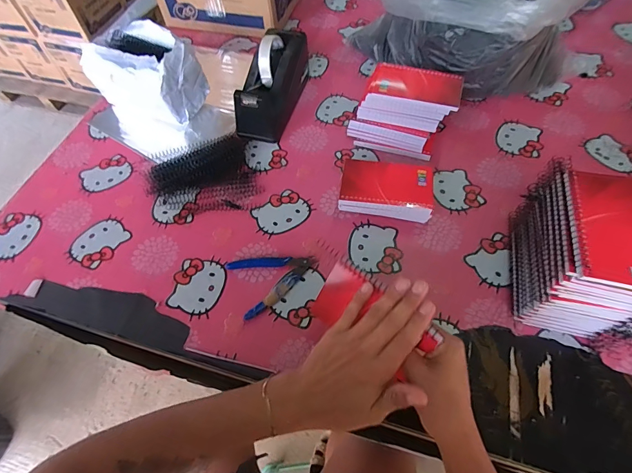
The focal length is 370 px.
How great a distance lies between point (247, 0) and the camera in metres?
0.766

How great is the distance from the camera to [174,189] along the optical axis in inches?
23.23

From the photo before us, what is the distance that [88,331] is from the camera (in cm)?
48.7

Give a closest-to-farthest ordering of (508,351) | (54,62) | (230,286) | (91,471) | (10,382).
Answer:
(91,471) → (508,351) → (230,286) → (10,382) → (54,62)

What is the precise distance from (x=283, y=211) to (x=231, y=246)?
96 mm

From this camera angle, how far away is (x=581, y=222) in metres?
0.362

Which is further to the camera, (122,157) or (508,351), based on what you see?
(122,157)

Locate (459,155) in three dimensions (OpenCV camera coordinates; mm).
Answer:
(242, -137, 617)

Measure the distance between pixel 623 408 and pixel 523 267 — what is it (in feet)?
0.585

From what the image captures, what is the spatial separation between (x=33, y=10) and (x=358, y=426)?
2425mm

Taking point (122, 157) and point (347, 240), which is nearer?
point (347, 240)

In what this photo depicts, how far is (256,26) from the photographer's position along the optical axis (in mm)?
813

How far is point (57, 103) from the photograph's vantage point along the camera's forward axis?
2.165 m

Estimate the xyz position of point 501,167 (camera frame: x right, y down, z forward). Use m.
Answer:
(0.304, -0.114, 0.601)

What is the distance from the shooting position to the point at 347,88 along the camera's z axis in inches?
28.42

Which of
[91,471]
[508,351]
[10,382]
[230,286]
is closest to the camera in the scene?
[91,471]

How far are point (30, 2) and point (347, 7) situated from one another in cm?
179.7

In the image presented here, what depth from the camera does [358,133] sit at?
63.0cm

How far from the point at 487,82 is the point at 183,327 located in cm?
62.4

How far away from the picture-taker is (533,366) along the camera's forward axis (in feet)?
1.433

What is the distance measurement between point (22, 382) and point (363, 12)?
165.3 centimetres

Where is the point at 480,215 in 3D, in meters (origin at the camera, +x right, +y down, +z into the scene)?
(0.246, -0.032, 0.549)

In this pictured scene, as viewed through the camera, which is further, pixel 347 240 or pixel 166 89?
pixel 166 89
